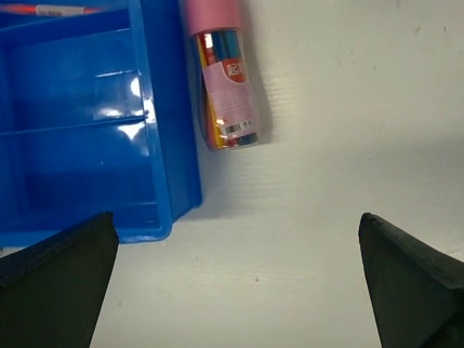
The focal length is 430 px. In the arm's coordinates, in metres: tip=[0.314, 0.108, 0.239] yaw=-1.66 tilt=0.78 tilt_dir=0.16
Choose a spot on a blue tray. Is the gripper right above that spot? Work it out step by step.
Blue tray: at (62, 117)
Going straight down, the gripper lands at: (310, 160)
Gap right in the image ≈ -0.235 m
Gap up in the image ≈ 0.037 m
Image right, in the arm's axes = (cos(yaw), sin(yaw)) = (cos(-1.66), sin(-1.66)) = (-0.089, -0.996)
Image up, in the arm's axes = (-sin(yaw), cos(yaw)) = (0.996, -0.089)
Move = gap right × image right + gap up × image up = -0.235 × (-0.089, -0.996) + 0.037 × (0.996, -0.089) = (0.058, 0.231) m
Target = tip + move = (0.314, 0.108) + (0.058, 0.231) = (0.372, 0.339) m
Distance to move = √(0.058² + 0.231²) = 0.238 m
Lined up (within 0.02 m)? 0.238 ≥ 0.02, so no
